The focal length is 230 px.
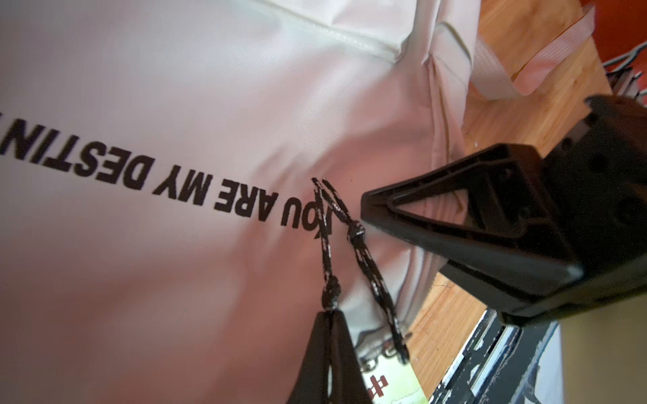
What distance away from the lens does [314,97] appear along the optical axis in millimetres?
158

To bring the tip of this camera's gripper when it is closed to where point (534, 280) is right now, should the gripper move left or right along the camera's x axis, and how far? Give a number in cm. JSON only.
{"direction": "right", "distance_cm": 8.1}

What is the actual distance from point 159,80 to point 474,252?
19.0 centimetres

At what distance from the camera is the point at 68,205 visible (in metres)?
0.123

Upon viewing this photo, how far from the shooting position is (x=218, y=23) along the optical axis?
0.143 metres

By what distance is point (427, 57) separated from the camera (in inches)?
6.18

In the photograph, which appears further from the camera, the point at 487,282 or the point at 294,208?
the point at 294,208

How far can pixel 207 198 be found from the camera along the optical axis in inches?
5.53

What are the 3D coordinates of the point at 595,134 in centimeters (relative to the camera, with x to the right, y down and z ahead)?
(10.4, -2.2, 8.8)

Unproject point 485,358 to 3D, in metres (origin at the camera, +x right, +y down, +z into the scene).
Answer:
(0.187, 0.185, 0.272)

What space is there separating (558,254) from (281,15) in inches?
7.35

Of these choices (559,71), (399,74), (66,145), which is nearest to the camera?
(66,145)

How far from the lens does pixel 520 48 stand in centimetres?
28.3

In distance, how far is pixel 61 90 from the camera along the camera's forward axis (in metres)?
0.124

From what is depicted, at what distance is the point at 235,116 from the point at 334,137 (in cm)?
6.6

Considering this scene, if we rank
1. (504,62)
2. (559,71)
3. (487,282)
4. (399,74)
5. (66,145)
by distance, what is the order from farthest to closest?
(559,71) > (504,62) > (399,74) > (66,145) > (487,282)

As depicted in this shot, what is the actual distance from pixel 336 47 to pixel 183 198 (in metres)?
0.140

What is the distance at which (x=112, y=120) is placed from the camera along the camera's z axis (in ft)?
0.429

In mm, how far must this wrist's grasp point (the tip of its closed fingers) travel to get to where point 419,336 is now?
189

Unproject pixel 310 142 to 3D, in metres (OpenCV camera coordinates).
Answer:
(-0.012, -0.033, 0.155)

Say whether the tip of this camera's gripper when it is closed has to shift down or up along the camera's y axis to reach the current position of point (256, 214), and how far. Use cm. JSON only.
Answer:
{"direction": "up", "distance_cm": 3.8}

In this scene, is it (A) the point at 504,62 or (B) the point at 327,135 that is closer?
(B) the point at 327,135

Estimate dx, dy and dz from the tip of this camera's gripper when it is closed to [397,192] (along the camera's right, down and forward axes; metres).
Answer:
(0.037, -0.052, 0.025)

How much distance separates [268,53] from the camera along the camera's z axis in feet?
0.494

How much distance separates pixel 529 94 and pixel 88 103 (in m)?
0.429

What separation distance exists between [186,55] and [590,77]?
0.527 meters
